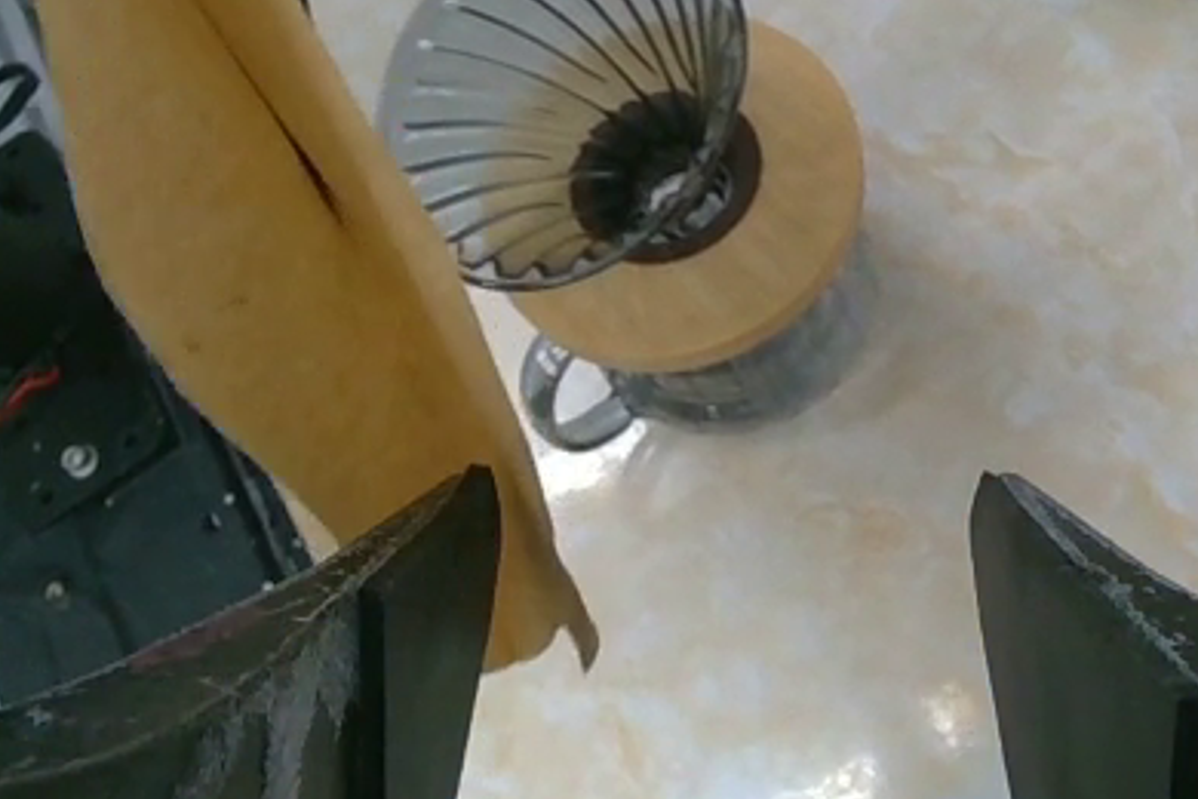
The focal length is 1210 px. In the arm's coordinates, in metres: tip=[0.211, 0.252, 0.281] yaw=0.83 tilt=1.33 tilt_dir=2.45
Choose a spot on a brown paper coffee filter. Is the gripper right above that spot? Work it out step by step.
Brown paper coffee filter: at (262, 244)
Spot straight below the gripper: (904, 759)
Gap right in the image ≈ -0.045 m
Gap up in the image ≈ 0.020 m
Image right, in the arm's axes = (cos(yaw), sin(yaw)) = (cos(0.83), sin(0.83)) = (0.675, 0.738)
Image up, in the arm's axes = (-sin(yaw), cos(yaw)) = (-0.738, 0.675)
Move = gap right × image right + gap up × image up = -0.045 × (0.675, 0.738) + 0.020 × (-0.738, 0.675) = (-0.045, -0.020) m
Goal = tip + move = (0.211, 0.252) + (-0.045, -0.020) = (0.166, 0.232) m
Distance to move = √((-0.045)² + (-0.020)²) = 0.049 m
Lined up (within 0.02 m)? 0.049 ≥ 0.02, so no
